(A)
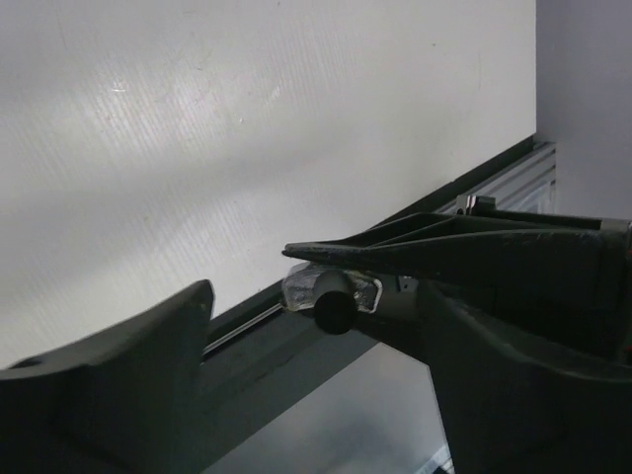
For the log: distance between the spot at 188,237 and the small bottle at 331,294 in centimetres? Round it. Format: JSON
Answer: {"value_cm": 24}
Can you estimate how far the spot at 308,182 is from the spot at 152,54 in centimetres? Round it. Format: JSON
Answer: {"value_cm": 19}
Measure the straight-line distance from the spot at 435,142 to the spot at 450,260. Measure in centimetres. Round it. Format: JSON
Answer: {"value_cm": 41}
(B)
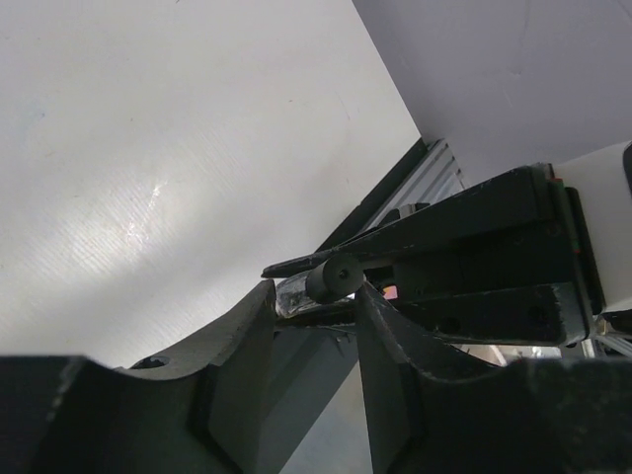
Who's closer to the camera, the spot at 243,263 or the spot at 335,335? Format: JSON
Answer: {"value": "spot at 243,263"}
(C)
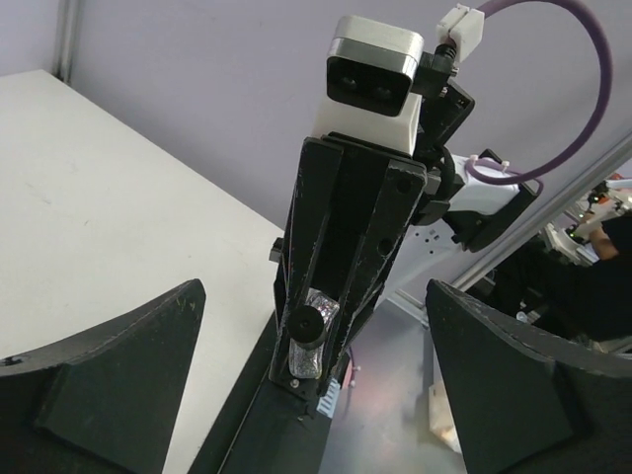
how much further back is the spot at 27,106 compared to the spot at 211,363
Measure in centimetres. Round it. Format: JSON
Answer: {"value_cm": 15}
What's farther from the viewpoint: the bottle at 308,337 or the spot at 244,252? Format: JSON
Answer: {"value": "spot at 244,252"}
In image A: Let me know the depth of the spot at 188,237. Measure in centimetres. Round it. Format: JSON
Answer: {"value_cm": 36}
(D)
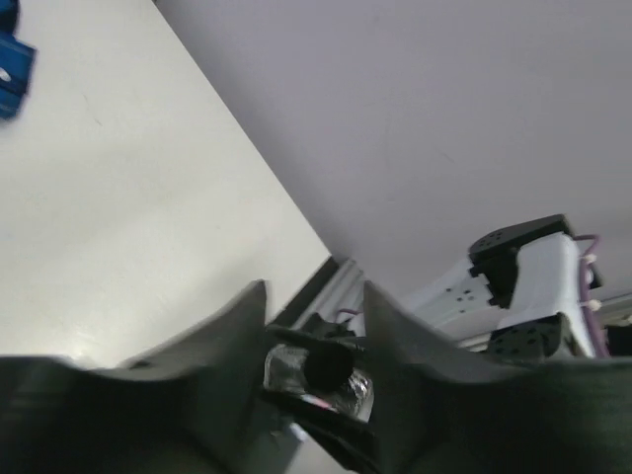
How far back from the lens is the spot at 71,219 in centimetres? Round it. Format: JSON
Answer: {"value_cm": 50}
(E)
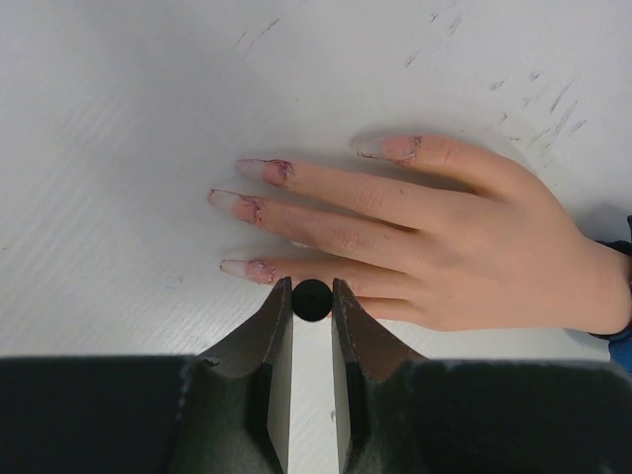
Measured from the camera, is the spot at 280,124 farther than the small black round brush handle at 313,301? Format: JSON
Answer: {"value": true}
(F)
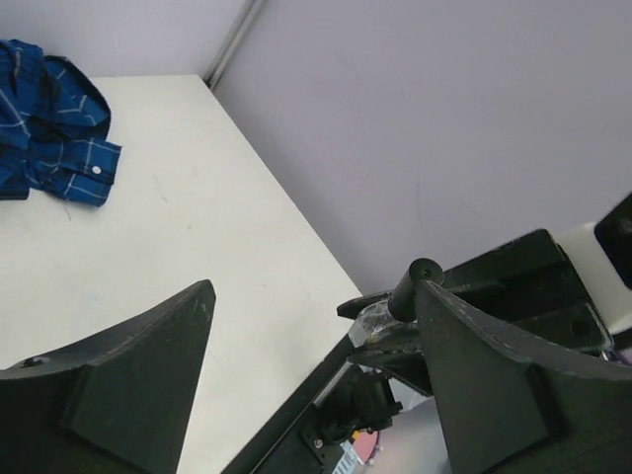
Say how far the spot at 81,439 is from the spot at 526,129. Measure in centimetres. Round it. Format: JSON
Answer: {"value_cm": 74}
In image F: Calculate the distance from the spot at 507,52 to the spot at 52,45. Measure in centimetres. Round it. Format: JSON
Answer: {"value_cm": 74}
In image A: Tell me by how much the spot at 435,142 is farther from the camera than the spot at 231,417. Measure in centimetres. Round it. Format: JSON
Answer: {"value_cm": 7}
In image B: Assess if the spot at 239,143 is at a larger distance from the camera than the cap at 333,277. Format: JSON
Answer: {"value": true}
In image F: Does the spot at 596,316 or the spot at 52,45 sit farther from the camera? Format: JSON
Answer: {"value": "spot at 52,45"}
